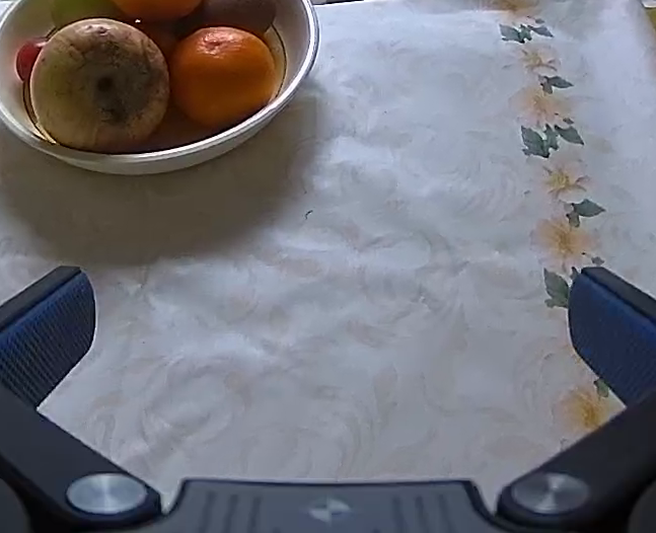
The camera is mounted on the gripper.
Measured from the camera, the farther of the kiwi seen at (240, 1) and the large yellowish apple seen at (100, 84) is the kiwi.
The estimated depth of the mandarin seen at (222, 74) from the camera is 36.9 centimetres.
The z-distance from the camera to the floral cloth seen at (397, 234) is 37.0 centimetres.
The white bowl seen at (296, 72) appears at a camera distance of 38.7 centimetres.
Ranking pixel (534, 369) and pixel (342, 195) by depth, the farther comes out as pixel (342, 195).
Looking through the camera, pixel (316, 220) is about 37.4 centimetres away.
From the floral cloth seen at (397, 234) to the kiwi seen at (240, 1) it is 16.1 centimetres.
